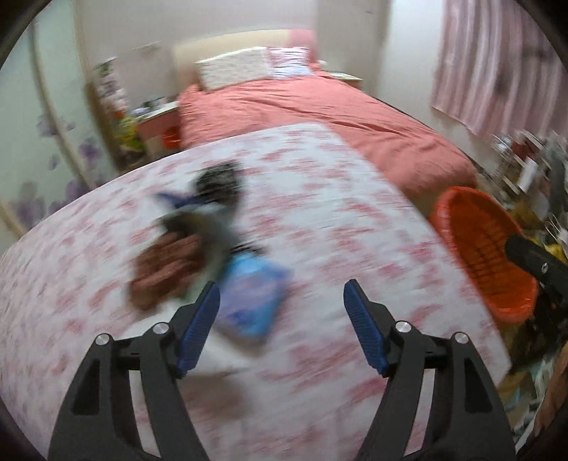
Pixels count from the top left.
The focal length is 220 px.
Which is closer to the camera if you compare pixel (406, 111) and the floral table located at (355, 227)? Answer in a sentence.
The floral table located at (355, 227) is nearer.

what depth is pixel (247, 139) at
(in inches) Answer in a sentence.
The depth is 15.9 inches.

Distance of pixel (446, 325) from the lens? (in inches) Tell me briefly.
Somewhere near 6.7 inches.

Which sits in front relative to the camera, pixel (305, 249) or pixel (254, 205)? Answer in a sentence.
Pixel (305, 249) is closer.

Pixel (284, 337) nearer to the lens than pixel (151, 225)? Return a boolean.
true

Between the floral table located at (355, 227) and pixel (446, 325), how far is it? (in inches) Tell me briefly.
6.4 inches or so.

